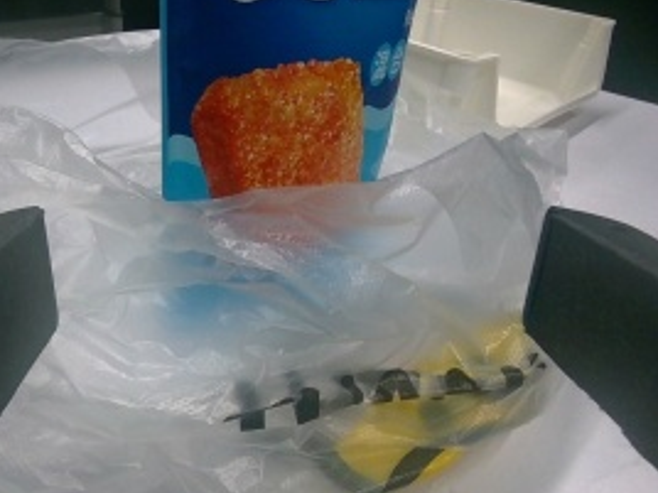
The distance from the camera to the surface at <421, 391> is 16 cm.
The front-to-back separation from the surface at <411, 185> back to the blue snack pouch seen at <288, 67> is 4 cm.
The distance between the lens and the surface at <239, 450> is 13 cm.
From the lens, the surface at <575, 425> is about 22 cm away.
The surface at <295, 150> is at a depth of 20 cm.
